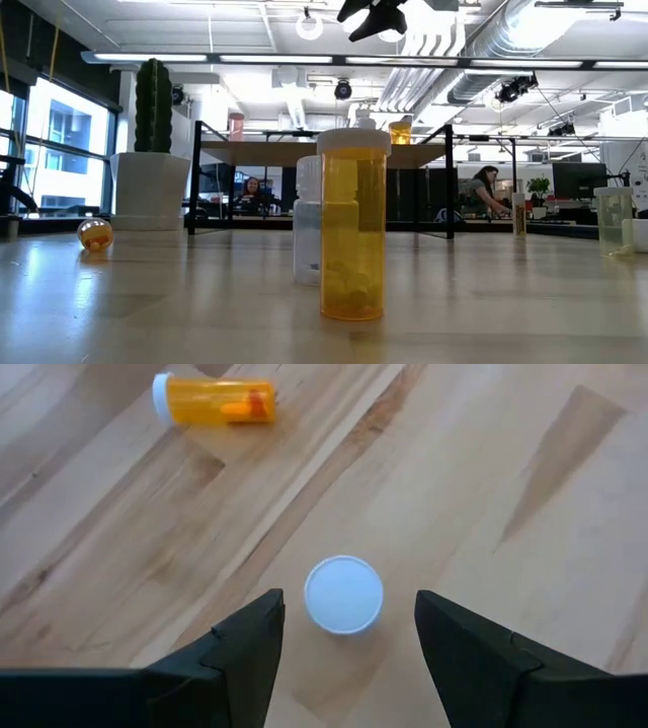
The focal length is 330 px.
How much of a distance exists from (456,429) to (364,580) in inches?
5.45

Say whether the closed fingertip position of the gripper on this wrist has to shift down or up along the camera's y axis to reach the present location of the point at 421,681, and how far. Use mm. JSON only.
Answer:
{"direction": "down", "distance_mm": 47}

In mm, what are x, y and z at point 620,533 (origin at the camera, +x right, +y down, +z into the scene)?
(163, -9, 179)

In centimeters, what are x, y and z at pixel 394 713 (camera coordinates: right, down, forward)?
(3.3, 8.0, 15.8)

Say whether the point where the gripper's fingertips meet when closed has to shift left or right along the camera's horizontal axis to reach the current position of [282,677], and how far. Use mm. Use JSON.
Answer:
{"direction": "left", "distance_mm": 32}

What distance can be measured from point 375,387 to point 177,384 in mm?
115

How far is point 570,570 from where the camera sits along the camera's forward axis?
0.17m

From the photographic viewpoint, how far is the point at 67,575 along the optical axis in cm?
17.6

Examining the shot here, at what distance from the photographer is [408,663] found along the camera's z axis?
16.4cm

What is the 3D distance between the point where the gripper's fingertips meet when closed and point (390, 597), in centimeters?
6.7

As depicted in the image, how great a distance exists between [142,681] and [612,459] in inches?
9.94

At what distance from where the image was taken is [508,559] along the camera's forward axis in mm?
176

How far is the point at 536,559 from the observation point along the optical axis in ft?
0.58

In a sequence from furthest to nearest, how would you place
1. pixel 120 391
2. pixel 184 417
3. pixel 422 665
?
pixel 120 391 > pixel 184 417 > pixel 422 665

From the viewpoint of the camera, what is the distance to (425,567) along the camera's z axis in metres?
0.18

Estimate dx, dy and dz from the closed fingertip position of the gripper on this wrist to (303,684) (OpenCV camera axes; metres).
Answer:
(-0.021, 0.048, 0.052)

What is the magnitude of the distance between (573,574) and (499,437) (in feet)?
0.29

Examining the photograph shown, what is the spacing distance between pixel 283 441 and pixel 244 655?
15.6 cm

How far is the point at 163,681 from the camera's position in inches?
1.47

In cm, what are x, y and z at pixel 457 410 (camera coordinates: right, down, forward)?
(8.0, -8.4, 19.9)

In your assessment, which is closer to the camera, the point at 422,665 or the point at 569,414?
the point at 422,665

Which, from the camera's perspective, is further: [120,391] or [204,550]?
[120,391]

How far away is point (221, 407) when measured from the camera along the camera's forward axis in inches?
7.19

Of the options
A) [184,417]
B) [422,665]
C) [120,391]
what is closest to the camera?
[422,665]

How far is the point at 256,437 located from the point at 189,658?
162 millimetres

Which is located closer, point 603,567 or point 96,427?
point 603,567

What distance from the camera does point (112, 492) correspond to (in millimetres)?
188
